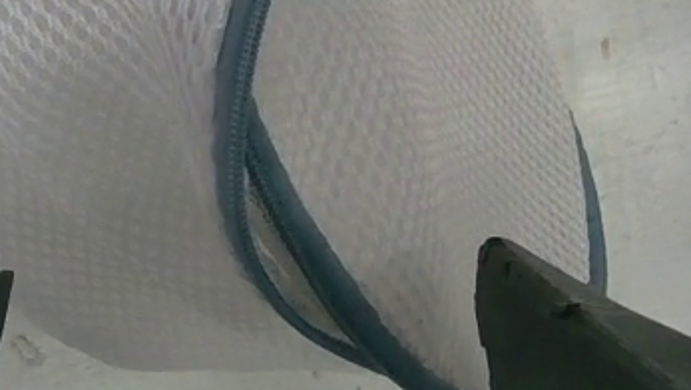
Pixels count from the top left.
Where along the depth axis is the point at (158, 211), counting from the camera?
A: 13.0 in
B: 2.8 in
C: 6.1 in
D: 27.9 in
C: 6.1 in
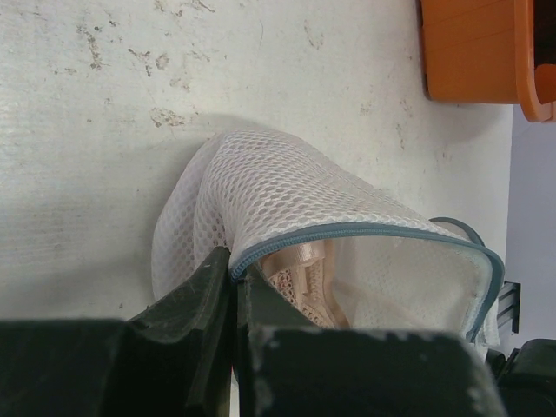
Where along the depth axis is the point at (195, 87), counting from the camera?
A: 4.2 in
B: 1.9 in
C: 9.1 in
C: 9.1 in
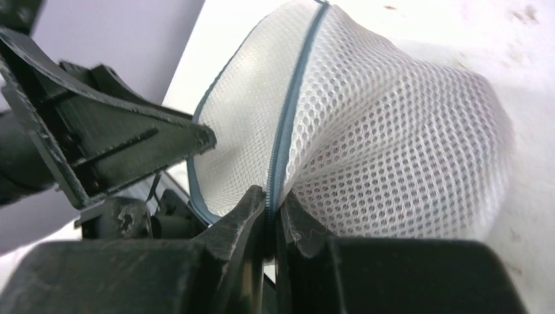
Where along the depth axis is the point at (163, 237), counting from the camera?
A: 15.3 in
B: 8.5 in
A: 15.3 in
